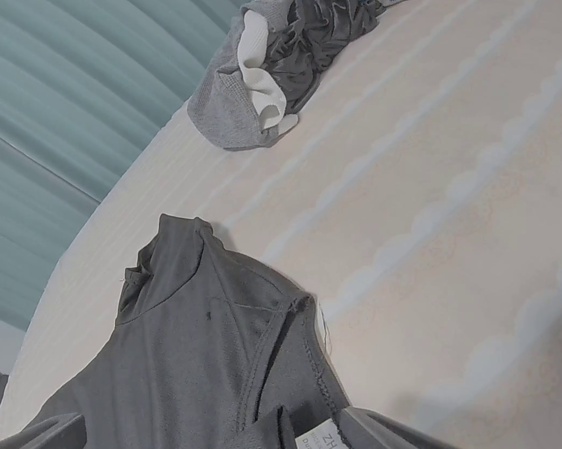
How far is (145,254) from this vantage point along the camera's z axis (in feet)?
1.158

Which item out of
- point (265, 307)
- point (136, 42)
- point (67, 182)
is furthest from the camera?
point (67, 182)

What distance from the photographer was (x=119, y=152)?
4.658 ft

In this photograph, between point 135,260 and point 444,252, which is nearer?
point 444,252

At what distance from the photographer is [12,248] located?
1.379m

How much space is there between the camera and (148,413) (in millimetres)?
179

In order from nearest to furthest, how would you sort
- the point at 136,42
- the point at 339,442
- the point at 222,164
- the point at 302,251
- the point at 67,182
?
the point at 339,442 → the point at 302,251 → the point at 222,164 → the point at 136,42 → the point at 67,182

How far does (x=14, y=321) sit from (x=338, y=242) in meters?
2.870

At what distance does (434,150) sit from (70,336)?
2.045 ft

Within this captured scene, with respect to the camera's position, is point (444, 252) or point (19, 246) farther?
point (19, 246)

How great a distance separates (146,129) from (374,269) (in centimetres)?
158.3

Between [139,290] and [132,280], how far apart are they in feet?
0.054

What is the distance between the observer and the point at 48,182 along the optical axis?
131.5 centimetres

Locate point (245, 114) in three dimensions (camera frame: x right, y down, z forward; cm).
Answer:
(-3.7, -13.1, 32.7)

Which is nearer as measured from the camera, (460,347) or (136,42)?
(460,347)

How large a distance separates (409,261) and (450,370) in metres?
0.062

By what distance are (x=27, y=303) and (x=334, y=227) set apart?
2.596 m

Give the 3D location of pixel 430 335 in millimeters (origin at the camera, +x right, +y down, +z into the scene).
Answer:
(73, 49, 124)

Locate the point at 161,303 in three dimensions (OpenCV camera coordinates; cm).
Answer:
(-12.5, 8.2, 26.9)

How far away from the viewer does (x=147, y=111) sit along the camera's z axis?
1.379 metres

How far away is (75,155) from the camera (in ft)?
4.332

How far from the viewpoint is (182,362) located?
197 mm

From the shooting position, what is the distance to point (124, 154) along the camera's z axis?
1.436 meters
